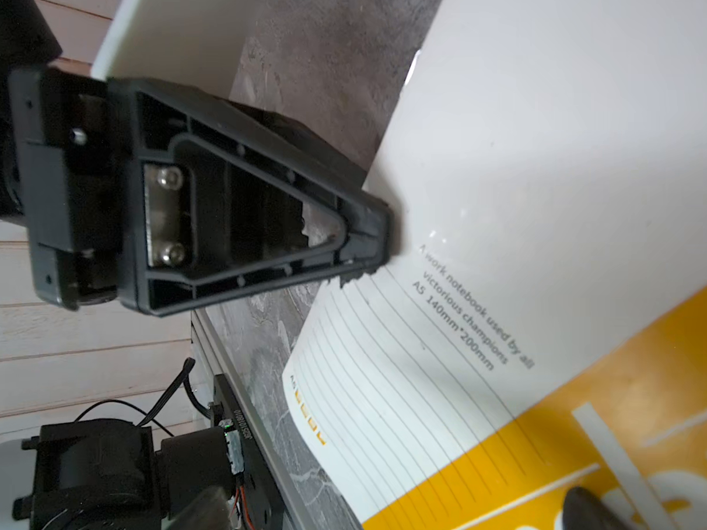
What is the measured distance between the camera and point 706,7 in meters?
0.063

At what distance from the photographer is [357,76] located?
0.175 meters

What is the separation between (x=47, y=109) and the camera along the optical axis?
0.114 metres

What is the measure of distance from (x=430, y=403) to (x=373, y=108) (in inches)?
4.33

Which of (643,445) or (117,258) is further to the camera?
(117,258)

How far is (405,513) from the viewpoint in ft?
0.464

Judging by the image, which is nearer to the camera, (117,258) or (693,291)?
(693,291)

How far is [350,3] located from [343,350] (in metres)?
0.138

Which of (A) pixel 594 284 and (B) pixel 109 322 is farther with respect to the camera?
(B) pixel 109 322

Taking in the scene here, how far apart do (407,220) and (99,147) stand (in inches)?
3.56

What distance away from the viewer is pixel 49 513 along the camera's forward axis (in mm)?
258

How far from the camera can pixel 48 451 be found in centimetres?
28.2

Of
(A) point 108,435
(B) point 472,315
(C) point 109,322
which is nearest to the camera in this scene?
(B) point 472,315

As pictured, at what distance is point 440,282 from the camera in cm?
11.5

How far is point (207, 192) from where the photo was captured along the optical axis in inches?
5.02

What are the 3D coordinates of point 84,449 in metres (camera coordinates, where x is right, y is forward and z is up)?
(-0.183, 0.288, -0.120)

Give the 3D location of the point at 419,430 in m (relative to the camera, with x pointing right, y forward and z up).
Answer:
(0.023, 0.131, -0.053)

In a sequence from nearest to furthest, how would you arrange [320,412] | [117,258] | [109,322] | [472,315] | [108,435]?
[472,315] → [117,258] → [320,412] → [108,435] → [109,322]

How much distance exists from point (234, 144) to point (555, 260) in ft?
0.305

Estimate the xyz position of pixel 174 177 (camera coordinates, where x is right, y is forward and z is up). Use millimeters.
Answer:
(-51, 123, 23)

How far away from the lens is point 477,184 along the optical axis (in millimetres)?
101

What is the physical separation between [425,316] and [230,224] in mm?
69

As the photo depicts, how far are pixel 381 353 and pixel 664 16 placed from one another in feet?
0.366
